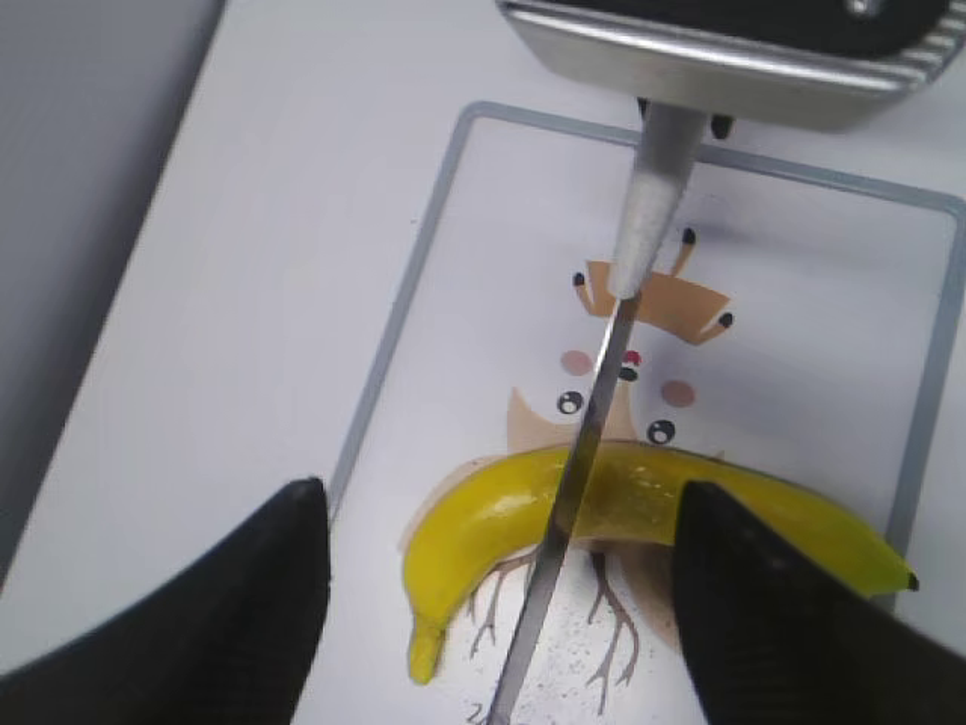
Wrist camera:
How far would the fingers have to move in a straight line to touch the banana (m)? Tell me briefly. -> About 0.158m.
